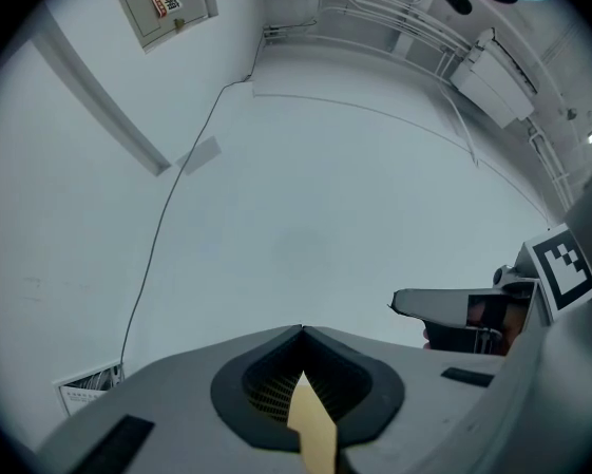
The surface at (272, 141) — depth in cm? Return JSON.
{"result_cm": 66.6}

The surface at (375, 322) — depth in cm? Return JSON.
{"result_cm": 48.4}

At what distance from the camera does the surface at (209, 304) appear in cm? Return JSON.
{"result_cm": 49.6}

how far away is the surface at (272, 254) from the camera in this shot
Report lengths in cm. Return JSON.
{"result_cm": 54.3}

